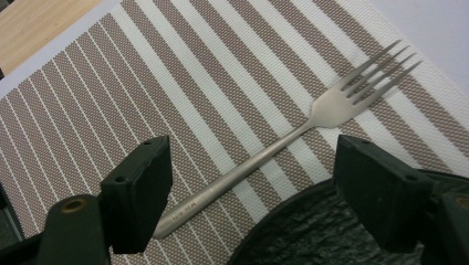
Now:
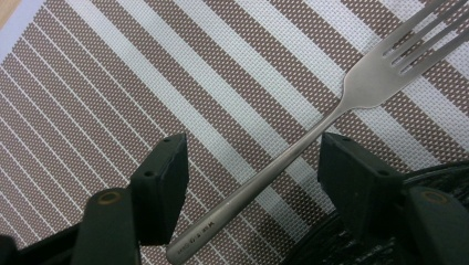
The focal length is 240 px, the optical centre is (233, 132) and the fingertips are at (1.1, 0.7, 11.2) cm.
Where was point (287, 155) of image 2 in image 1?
[262, 156]
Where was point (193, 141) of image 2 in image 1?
[191, 136]
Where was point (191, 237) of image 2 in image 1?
[174, 215]
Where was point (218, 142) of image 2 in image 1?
[210, 140]
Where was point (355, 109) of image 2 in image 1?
[319, 127]
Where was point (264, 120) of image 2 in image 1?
[249, 127]
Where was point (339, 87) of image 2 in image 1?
[308, 110]
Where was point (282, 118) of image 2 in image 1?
[263, 127]
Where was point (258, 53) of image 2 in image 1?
[251, 77]
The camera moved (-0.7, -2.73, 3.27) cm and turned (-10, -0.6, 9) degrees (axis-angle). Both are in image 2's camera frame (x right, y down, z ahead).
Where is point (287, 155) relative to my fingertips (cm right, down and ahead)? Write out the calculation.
Match in image 1: (262, 156)
Lens distortion: small
Without the rotation = (262, 156) rotated by (10, 0.6, -9) degrees = (265, 109)
Shift in y = 109 − 155 = -46 px
Pixels from centre = 109 − 132 = -23 px
Depth = (focal length × move down − pixels from centre × move ahead) ÷ shift = (240 × (-2.73) − (-23) × 3.27) ÷ (-46) = (-655.2 − (-75.21)) ÷ (-46) = -579.99 ÷ (-46) = 12.6 cm
Right of the camera = (x − centre x) × depth ÷ focal length = (287 − 233) × 12.6 ÷ 240 = 2.8 cm
Down from the camera = (y − centre y) × depth ÷ focal length = (155 − 132) × 12.6 ÷ 240 = 1.2 cm
From the fingertips = (right, down, depth) − fingertips = (2.8, 1.2, 12.6) − (1.1, 0.7, 11.2) = (1.7, 0.5, 1.4) cm
Between the fingers? maybe
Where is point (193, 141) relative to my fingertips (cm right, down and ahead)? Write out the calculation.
Match in image 1: (191, 136)
Lens distortion: small
Without the rotation = (191, 136) rotated by (10, 0.6, -9) degrees = (191, 100)
Shift in y = 100 − 141 = -41 px
Pixels from centre = 100 − 132 = -32 px
Depth = (focal length × move down − pixels from centre × move ahead) ÷ shift = (240 × (-2.73) − (-32) × 3.27) ÷ (-41) = (-655.2 − (-104.64)) ÷ (-41) = -550.56 ÷ (-41) = 13.4 cm
Right of the camera = (x − centre x) × depth ÷ focal length = (193 − 233) × 13.4 ÷ 240 = -2.2 cm
Down from the camera = (y − centre y) × depth ÷ focal length = (141 − 132) × 13.4 ÷ 240 = 0.5 cm
From the fingertips = (right, down, depth) − fingertips = (-2.2, 0.5, 13.4) − (1.1, 0.7, 11.2) = (-3.3, -0.2, 2.2) cm
Between the fingers? no
